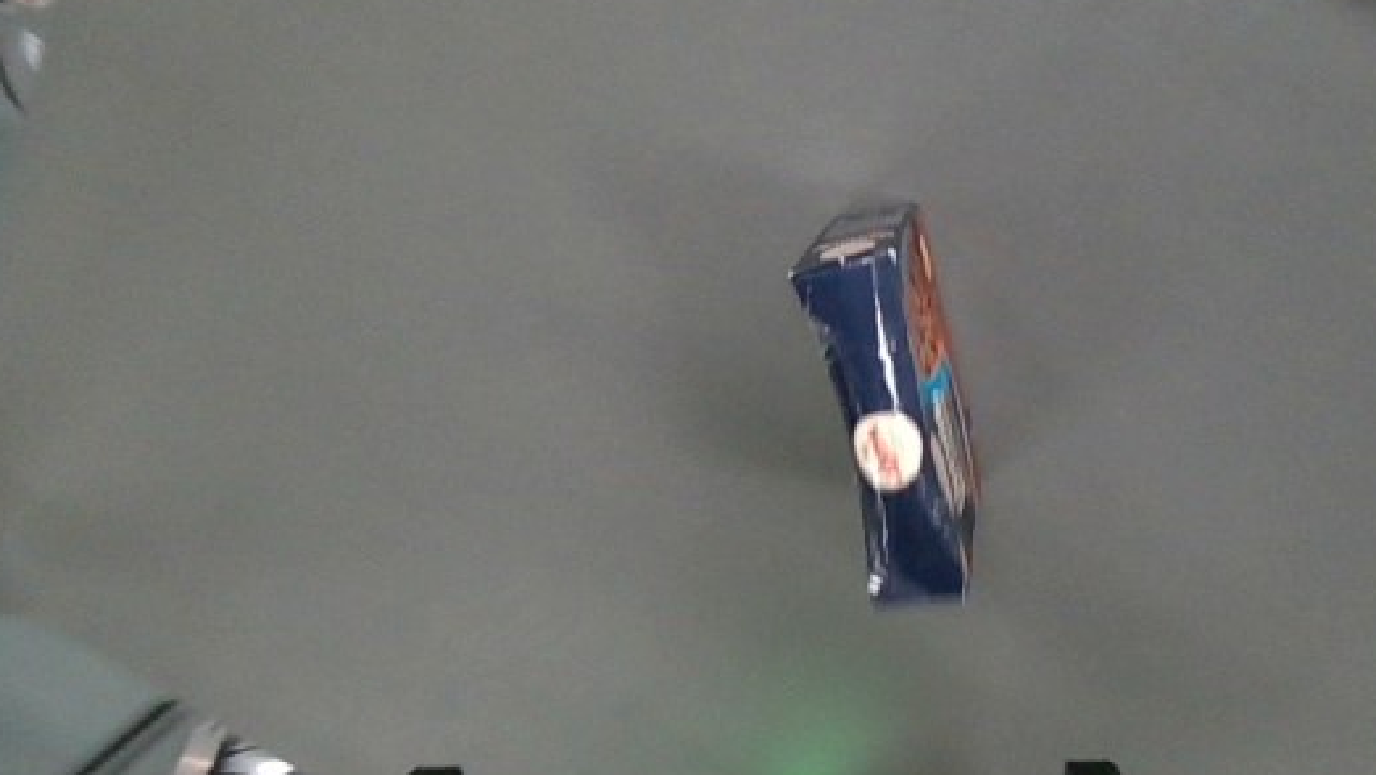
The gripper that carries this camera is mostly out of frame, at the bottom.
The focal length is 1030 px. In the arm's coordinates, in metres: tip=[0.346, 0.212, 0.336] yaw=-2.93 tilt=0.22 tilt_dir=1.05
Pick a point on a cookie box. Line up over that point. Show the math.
Cookie box: pixel (892, 404)
Where the gripper would land: (881, 394)
Gap right in the picture ≈ 0.004 m
Gap up in the picture ≈ -0.004 m
Picture right, in the arm's axes = (cos(yaw), sin(yaw)) = (cos(-2.93), sin(-2.93)) = (-0.978, -0.210)
Picture up, in the arm's axes = (-sin(yaw), cos(yaw)) = (0.210, -0.978)
Move = gap right × picture right + gap up × picture up = 0.004 × (-0.978, -0.210) + (-0.004) × (0.210, -0.978) = (-0.005, 0.003) m
Target = tip + move = (0.346, 0.212) + (-0.005, 0.003) = (0.341, 0.215) m
Length of the move = √((-0.005)² + 0.003²) = 0.006 m
Lined up before the move (within 0.02 m)? 0.006 < 0.02, so yes
